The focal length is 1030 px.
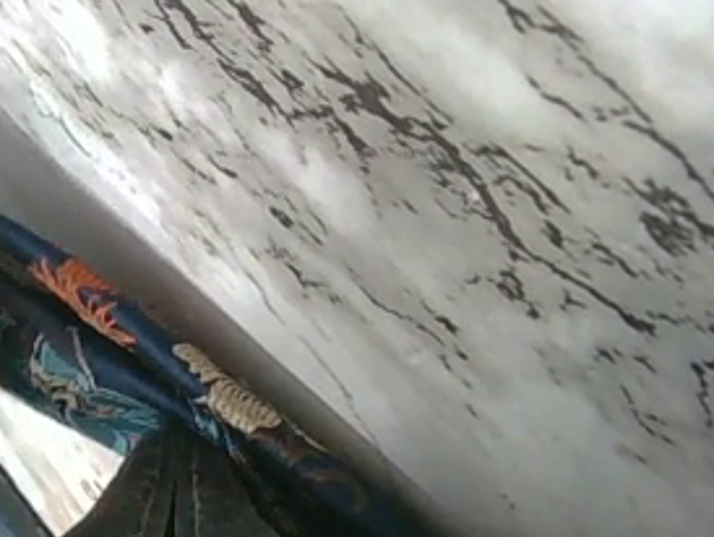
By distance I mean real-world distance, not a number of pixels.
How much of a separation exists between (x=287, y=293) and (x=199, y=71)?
0.084ft

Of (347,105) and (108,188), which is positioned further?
(108,188)

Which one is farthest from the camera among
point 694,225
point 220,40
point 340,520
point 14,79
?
point 14,79

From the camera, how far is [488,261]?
83 millimetres

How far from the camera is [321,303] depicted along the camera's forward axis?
107 mm

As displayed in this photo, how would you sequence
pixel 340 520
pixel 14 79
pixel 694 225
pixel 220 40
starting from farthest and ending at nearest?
pixel 14 79 > pixel 340 520 > pixel 220 40 > pixel 694 225

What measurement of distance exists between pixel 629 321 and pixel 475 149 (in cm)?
1.7

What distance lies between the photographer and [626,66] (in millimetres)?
64

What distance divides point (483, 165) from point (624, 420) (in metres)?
0.022

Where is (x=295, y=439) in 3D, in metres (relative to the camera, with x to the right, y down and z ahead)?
(-0.007, 0.020, 0.121)

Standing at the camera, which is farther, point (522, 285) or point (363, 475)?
point (363, 475)

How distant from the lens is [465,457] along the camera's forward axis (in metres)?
0.101

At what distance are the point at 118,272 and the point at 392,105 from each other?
0.076 meters

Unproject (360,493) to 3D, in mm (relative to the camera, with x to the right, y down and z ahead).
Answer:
(0, 26, 116)

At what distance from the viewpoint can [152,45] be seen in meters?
0.106

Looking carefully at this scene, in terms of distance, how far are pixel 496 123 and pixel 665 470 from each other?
0.029 metres

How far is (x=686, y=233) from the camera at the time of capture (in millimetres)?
67

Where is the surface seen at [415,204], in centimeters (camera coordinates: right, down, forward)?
(0.5, -0.5, 8.6)

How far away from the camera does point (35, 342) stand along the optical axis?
5.53 inches

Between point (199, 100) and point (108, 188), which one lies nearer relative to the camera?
point (199, 100)

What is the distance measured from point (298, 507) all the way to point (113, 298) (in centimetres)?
3.8

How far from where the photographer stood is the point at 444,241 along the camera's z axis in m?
0.086

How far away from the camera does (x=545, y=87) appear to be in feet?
0.228
